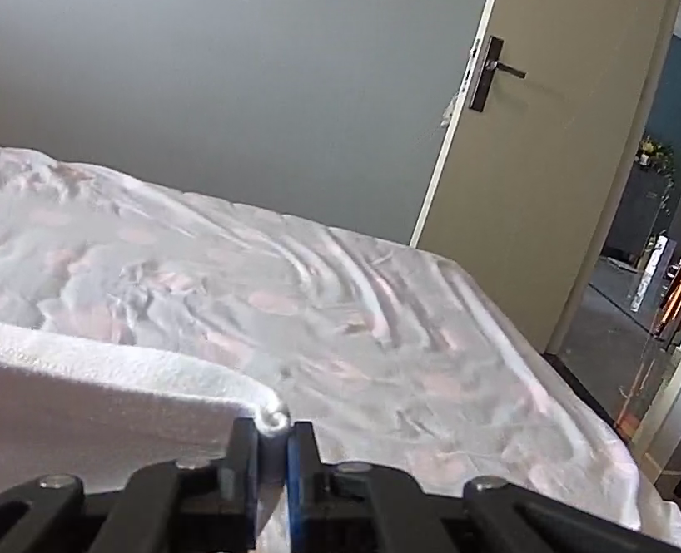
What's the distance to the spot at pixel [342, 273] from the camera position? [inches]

About 43.5 inches.

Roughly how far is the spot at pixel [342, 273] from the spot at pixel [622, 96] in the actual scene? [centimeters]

My estimate is 158.8 centimeters.

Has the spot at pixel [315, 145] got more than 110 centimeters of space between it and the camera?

yep

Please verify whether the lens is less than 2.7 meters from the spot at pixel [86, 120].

yep

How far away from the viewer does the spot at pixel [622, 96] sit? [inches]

It's about 82.3 inches away.

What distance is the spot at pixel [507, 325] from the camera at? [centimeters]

The spot at pixel [507, 325] sits about 116.6 centimeters away.

